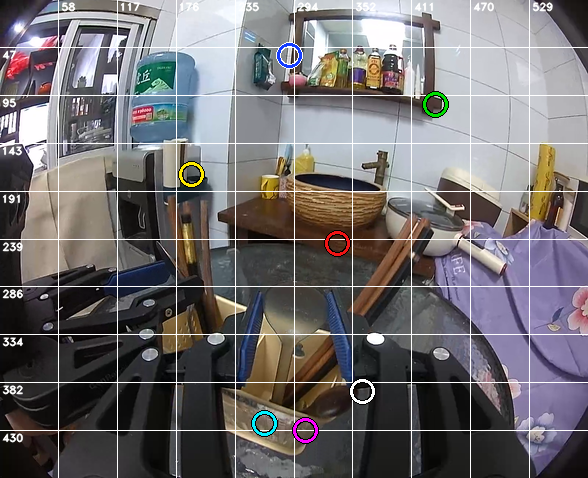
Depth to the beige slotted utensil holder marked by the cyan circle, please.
4.9 inches
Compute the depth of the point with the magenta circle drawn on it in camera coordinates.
4.3 inches
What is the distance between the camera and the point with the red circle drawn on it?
26.7 inches
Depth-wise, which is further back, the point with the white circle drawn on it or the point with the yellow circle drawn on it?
The point with the yellow circle drawn on it
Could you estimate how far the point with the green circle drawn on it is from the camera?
28.4 inches
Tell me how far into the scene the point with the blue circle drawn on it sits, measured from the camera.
36.0 inches
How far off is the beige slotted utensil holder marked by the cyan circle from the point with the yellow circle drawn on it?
37.0 inches
